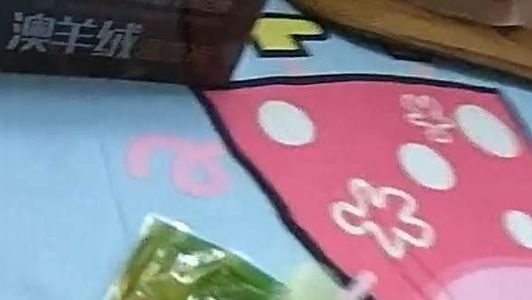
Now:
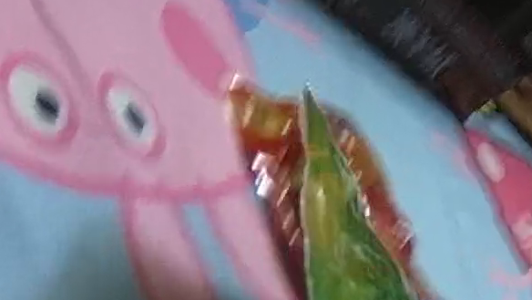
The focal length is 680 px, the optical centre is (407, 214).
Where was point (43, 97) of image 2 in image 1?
out of view
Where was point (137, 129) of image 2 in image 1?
out of view
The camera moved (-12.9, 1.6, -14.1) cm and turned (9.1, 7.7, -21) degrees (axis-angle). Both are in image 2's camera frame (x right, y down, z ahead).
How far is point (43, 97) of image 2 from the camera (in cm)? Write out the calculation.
Match in image 1: out of view, so can't triangulate
Depth by eye: about 14.3 cm
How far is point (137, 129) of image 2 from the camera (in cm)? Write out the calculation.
Match in image 1: out of view, so can't triangulate
Depth by eye: about 16.8 cm
